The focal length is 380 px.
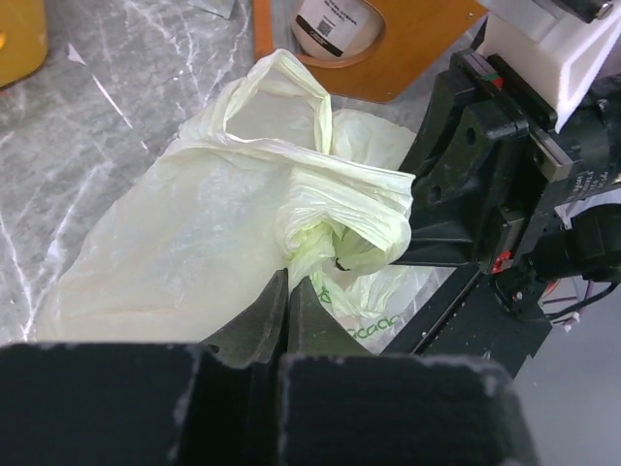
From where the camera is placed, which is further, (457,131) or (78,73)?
(78,73)

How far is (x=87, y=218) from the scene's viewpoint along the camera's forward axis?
32.3cm

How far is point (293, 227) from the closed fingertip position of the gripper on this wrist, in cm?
2.1

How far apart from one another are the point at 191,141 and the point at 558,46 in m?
0.158

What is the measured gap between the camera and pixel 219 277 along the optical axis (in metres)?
0.190

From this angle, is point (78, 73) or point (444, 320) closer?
point (78, 73)

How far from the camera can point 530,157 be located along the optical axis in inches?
6.02

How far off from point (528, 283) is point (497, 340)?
0.322 ft

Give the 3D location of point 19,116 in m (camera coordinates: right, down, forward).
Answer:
(-0.248, -0.101, 0.322)

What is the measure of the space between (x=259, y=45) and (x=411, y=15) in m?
0.161

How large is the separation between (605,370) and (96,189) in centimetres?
69.8

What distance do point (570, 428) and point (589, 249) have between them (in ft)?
0.785

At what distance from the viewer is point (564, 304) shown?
21.46 inches

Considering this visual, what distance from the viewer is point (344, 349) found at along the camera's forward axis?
0.077 metres

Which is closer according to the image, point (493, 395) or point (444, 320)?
point (493, 395)

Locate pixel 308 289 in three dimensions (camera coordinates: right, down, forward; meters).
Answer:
(0.000, 0.017, 0.121)

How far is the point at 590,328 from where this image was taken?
559 mm

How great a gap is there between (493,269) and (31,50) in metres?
0.381

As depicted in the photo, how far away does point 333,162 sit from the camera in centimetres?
15.4

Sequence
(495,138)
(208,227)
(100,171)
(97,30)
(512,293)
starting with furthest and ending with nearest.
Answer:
(512,293), (97,30), (100,171), (208,227), (495,138)

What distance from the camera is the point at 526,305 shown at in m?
0.503

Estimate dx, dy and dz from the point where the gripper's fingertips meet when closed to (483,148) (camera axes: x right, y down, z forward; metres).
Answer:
(0.075, -0.052, 0.001)

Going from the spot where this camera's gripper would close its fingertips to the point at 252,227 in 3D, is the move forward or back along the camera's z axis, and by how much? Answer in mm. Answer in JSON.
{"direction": "forward", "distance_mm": 35}

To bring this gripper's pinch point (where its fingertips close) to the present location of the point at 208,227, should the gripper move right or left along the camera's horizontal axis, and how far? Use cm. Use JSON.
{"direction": "left", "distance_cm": 4.7}

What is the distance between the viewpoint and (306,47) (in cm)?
43.4

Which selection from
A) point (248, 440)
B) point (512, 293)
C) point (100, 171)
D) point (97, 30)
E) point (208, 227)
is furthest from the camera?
point (512, 293)

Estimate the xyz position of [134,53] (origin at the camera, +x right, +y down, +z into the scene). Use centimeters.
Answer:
(-17.6, -18.3, 37.9)
